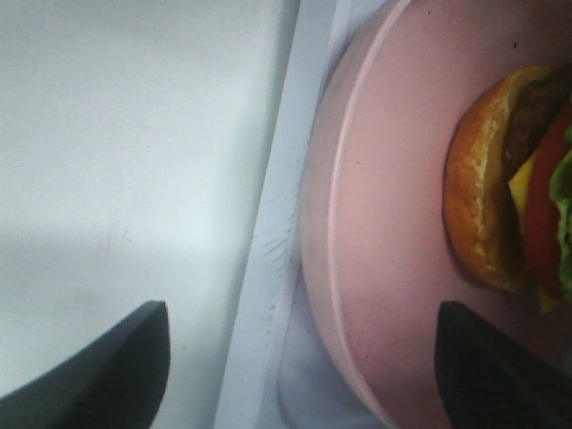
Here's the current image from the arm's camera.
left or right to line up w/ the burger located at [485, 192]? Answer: right
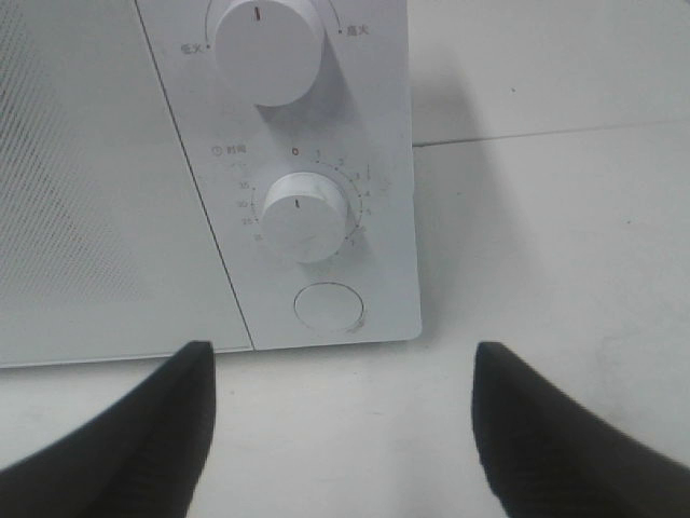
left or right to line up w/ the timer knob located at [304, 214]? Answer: left
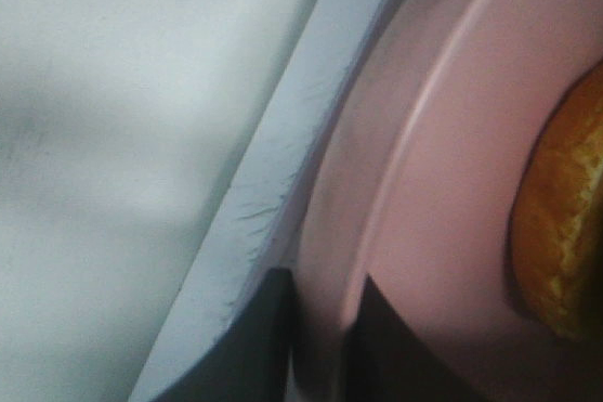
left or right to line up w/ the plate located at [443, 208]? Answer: right
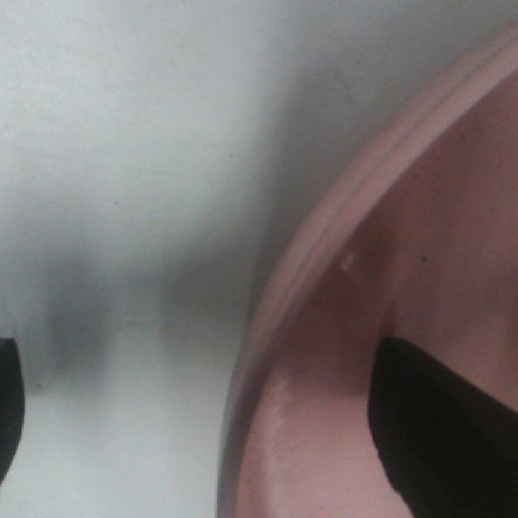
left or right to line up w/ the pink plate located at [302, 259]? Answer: right
